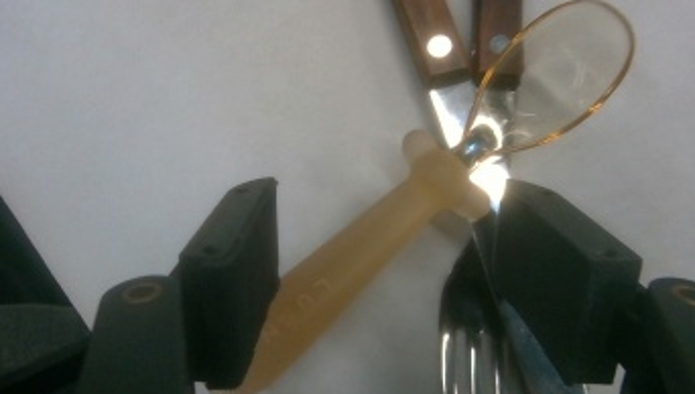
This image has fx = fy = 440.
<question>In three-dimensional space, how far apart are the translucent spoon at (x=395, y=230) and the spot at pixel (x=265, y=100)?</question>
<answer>Approximately 5.7 centimetres.</answer>
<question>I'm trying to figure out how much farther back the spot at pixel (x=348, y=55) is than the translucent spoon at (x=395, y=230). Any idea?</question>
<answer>It's 2.4 centimetres deeper.</answer>
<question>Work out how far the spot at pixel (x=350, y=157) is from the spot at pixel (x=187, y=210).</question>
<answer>Somewhere around 4.9 centimetres.</answer>
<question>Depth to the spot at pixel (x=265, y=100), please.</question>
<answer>Depth: 13.2 centimetres.</answer>
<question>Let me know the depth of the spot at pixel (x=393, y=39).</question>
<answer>13.3 centimetres, roughly.</answer>
